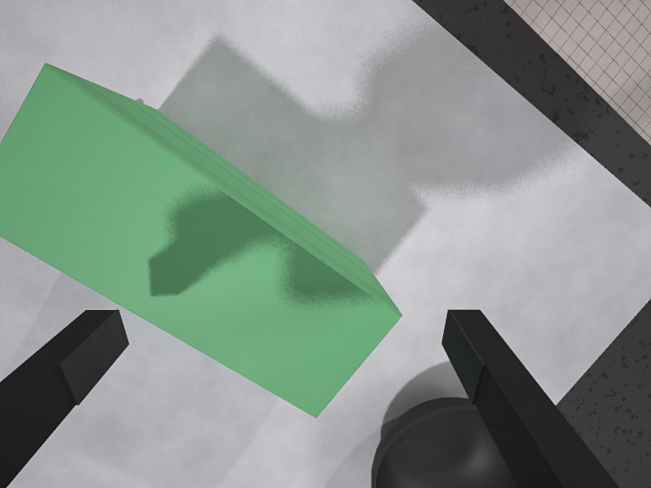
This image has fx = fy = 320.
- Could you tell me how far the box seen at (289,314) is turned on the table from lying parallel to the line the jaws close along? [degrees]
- 37 deg
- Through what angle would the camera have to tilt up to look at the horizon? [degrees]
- 76 deg
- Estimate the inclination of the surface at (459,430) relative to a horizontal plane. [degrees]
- 0 deg
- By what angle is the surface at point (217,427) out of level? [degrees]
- 0 deg
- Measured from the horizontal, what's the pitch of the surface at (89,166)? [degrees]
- 0 deg
